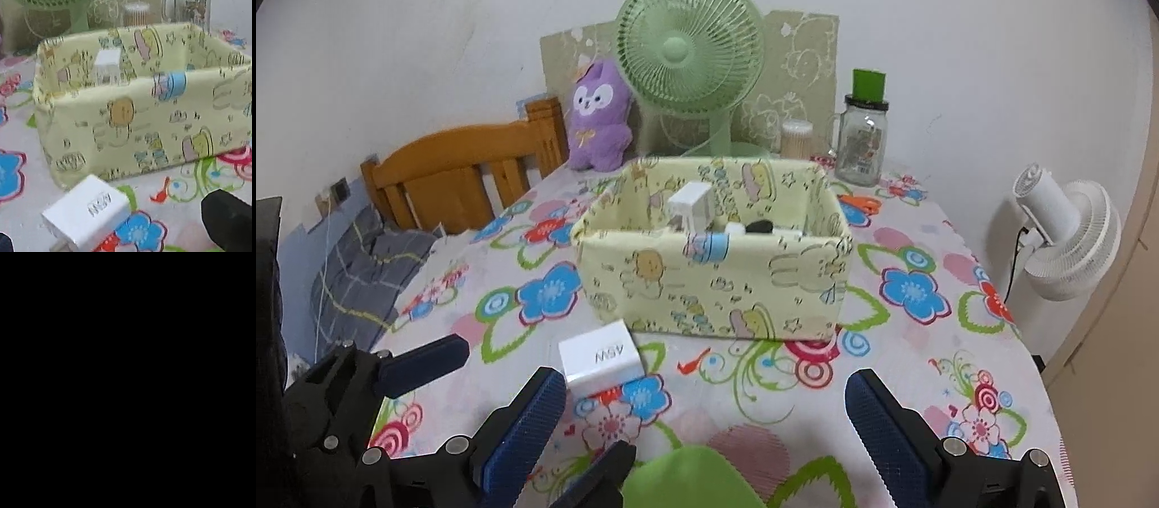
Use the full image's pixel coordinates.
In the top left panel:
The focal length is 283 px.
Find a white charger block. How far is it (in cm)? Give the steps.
Position in the image: (88, 216)
Edge pixels: (61, 197), (102, 241)
Size in the image = sqrt((102 - 61)**2 + (241 - 197)**2) = 60 px
Actual size ~ 4.7 cm
Distance from the camera = focal length * actual size / size in the image = 283 * 4.7 / 60 = 22.2 cm
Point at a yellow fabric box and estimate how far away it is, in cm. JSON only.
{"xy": [124, 128], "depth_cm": 21.9}
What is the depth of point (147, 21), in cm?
56.9
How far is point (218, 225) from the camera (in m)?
0.09
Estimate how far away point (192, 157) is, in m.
0.26
